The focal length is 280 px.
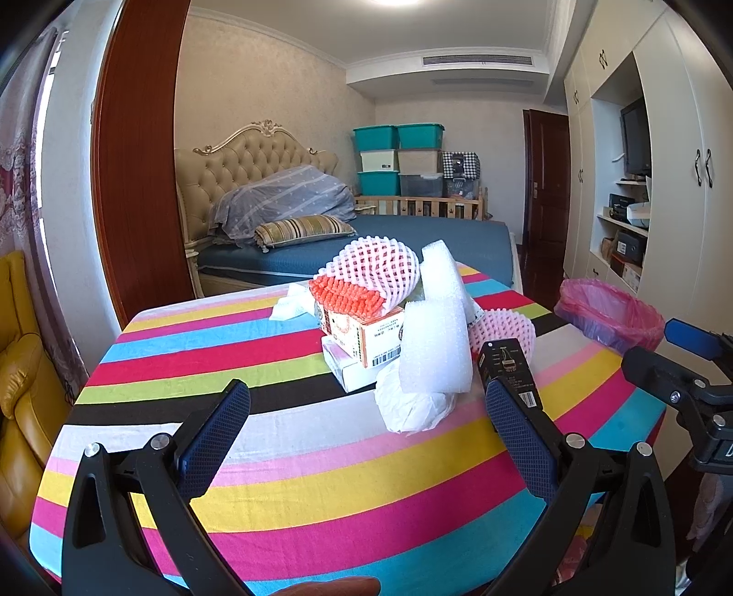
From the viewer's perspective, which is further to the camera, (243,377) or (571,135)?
(571,135)

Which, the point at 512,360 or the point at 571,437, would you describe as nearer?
the point at 571,437

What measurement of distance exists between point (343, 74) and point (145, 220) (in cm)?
385.2

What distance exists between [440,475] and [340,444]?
0.303ft

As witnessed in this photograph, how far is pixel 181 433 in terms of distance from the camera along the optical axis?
66 mm

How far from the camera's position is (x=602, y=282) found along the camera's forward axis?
460 millimetres

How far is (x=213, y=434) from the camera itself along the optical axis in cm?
7.4

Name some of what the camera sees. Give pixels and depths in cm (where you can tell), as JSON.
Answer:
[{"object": "blue cover", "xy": [412, 243]}, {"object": "yellow armchair", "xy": [19, 390]}, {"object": "white box", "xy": [351, 372], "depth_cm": 28.3}, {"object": "small black box", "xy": [509, 367], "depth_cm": 23.2}, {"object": "orange-and-white carton", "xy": [362, 333], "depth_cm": 25.4}, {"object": "pink liner", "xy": [609, 317]}]

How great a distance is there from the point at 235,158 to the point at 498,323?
231.3cm

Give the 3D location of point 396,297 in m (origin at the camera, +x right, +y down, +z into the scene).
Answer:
(0.025, -0.005, 0.260)

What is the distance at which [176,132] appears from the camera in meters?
1.410

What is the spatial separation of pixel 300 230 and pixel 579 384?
58.10 inches

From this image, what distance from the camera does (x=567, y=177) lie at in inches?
112.39

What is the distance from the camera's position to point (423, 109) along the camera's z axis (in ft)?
11.652

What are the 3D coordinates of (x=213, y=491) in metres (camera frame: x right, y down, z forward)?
(-0.129, 0.157, 0.169)

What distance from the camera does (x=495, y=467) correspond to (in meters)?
0.191

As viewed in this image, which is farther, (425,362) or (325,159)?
(325,159)

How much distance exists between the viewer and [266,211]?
1738mm
